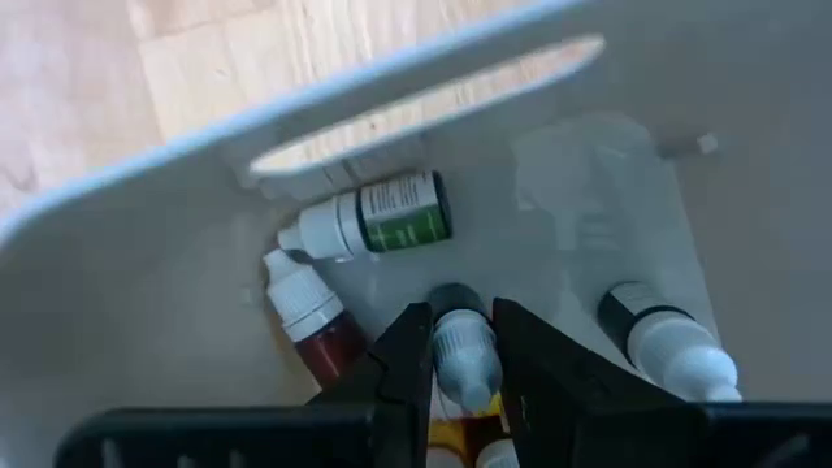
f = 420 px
Q: Would the white cap @ (307, 303) be too wide for fingers opened to 0.03 m?
A: no
Q: vertically in the picture, does the small bottle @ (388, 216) go down or up to reach the white cap @ (307, 303)?
A: down
